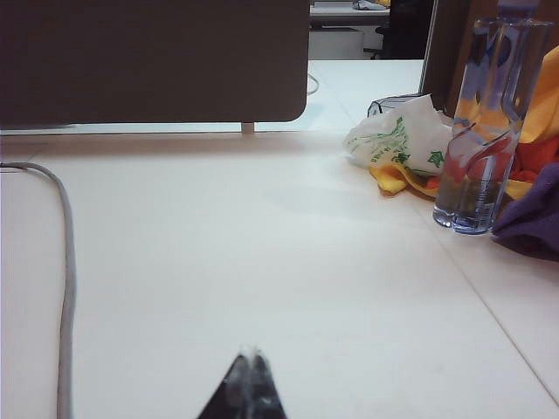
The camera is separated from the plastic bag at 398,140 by 51.1 centimeters.
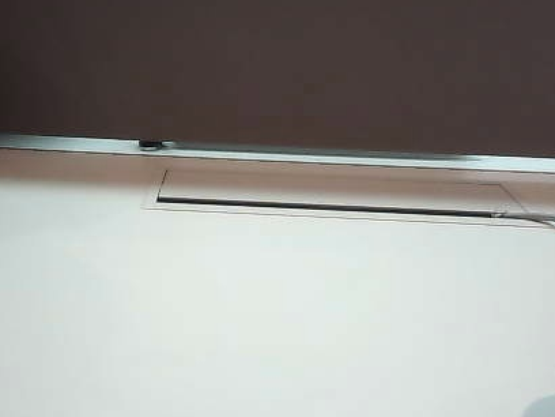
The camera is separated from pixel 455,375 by 39.6 centimeters.
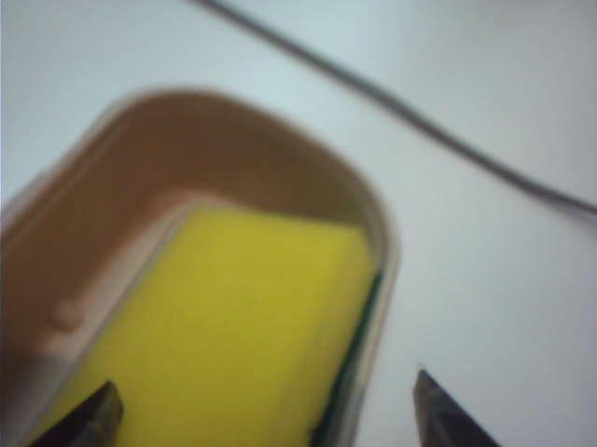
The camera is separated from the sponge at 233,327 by 11.7 centimeters.
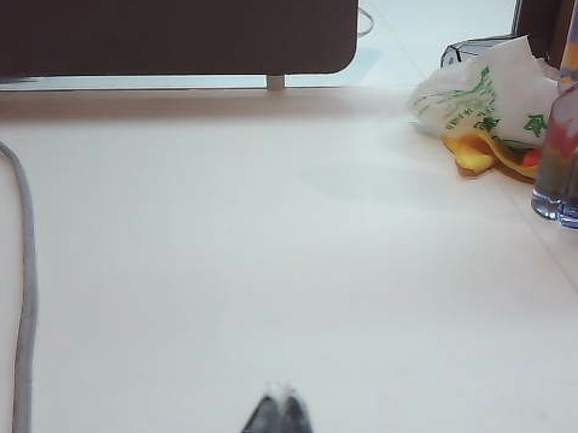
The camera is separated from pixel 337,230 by 42.3 centimeters.
